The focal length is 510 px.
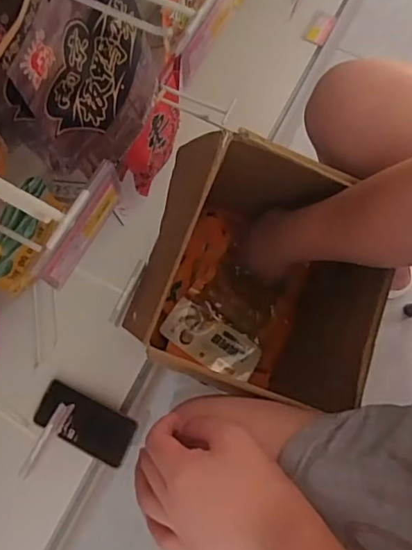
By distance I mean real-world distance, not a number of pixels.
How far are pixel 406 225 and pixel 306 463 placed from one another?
0.224 meters

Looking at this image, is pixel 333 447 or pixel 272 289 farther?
pixel 272 289

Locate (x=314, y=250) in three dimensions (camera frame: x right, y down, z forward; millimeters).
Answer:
(119, -32, 593)

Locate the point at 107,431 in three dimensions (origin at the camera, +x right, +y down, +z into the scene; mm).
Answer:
(-166, 250, 877)

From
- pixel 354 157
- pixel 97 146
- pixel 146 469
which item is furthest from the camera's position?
pixel 354 157

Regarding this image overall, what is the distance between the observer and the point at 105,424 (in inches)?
34.56

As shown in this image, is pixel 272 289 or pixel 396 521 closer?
pixel 396 521

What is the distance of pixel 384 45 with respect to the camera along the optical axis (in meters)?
1.275

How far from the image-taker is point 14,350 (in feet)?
2.952

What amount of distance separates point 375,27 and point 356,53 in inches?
3.60

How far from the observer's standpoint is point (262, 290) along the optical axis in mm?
859

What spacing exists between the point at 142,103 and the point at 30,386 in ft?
1.872

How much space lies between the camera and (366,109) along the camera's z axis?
1.929 ft

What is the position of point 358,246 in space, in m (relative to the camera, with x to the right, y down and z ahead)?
(0.152, -0.033, 0.544)

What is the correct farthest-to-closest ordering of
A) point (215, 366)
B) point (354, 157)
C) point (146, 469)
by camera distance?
point (215, 366) > point (354, 157) > point (146, 469)

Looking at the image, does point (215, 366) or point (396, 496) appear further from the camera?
point (215, 366)

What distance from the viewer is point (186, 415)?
0.505 metres

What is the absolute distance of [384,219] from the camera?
0.502m

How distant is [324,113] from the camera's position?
1.990ft

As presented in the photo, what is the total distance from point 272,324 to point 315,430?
374mm

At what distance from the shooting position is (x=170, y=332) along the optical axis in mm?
829

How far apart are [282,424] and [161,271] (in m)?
0.209

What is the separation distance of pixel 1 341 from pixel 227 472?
1.984 feet
